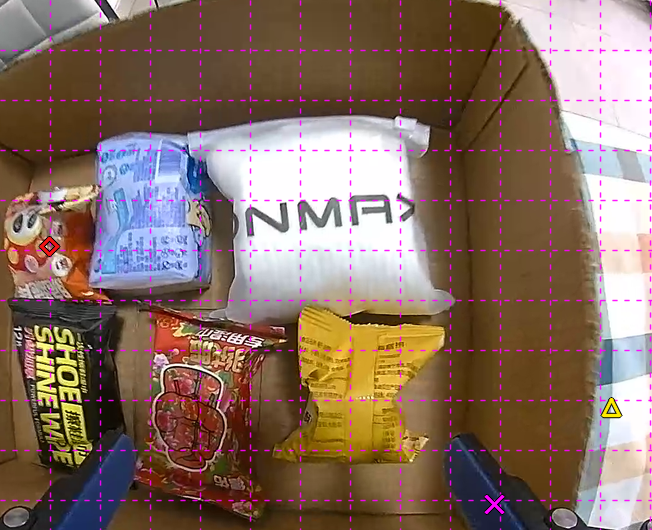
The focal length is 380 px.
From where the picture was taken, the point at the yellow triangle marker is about 195 mm away.
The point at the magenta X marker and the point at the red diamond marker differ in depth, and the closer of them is the point at the magenta X marker.
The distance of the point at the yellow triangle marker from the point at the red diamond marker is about 373 mm.
